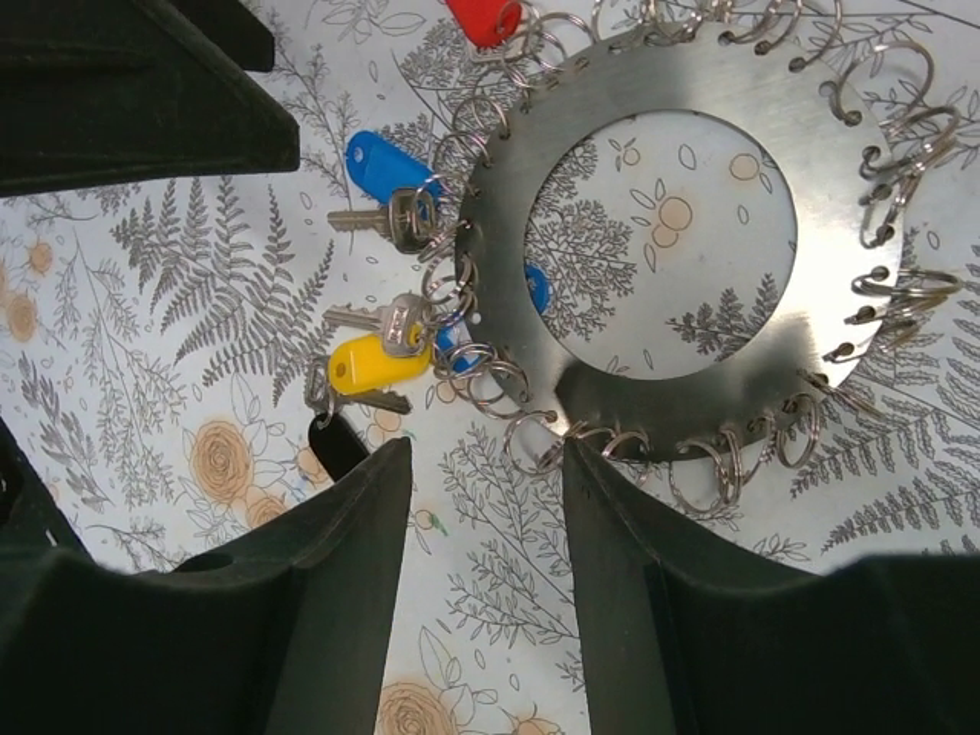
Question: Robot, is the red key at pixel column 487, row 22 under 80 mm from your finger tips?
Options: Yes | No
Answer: No

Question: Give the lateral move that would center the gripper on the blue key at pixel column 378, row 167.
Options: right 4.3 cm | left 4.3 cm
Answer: left 4.3 cm

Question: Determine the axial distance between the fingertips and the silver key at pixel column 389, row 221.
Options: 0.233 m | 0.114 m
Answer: 0.114 m

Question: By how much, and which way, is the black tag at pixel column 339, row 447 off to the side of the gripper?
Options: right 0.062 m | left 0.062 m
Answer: left 0.062 m

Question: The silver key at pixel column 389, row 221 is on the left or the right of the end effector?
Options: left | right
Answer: left

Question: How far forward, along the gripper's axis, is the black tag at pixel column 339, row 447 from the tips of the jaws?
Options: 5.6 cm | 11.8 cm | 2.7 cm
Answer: 5.6 cm

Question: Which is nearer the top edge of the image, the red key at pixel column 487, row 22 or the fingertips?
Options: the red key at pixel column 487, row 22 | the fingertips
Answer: the red key at pixel column 487, row 22

